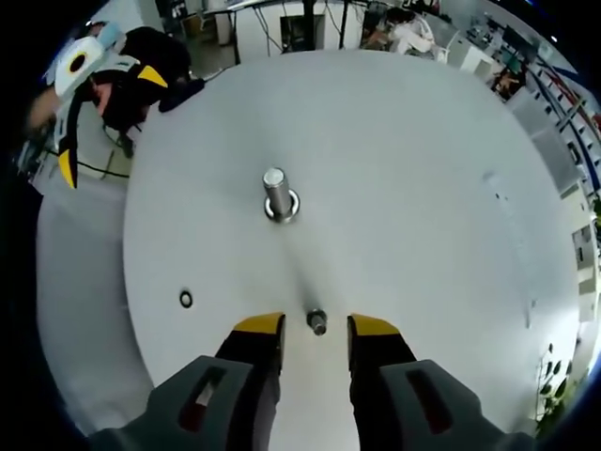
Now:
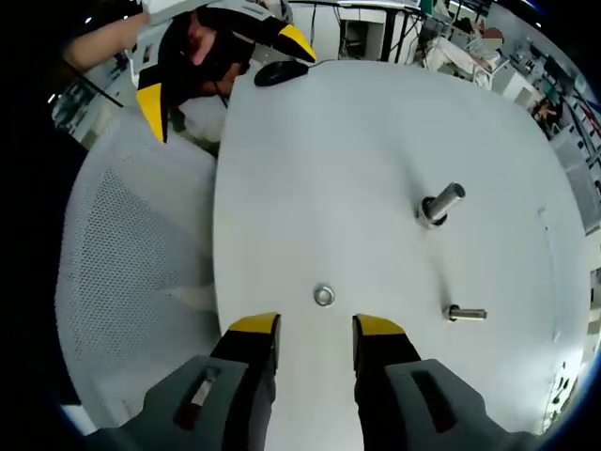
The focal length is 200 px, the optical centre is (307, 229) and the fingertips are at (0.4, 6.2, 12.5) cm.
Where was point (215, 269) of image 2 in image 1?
[128, 292]
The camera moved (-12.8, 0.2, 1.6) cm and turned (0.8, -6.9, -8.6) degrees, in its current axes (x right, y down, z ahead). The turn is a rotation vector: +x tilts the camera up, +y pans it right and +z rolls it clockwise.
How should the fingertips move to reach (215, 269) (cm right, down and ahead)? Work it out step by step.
Same point in image 1: (128, 292)
Lens distortion: too large to triangulate
Estimated depth ≈ 19.2 cm
Right of the camera ≈ -9.7 cm
Down from the camera ≈ 4.2 cm
From the fingertips = (right, down, depth) - fingertips = (-9.7, 4.2, 19.2) - (0.4, 6.2, 12.5) = (-10.1, -2.0, 6.7) cm
Would closing now pinch that exact spot? no
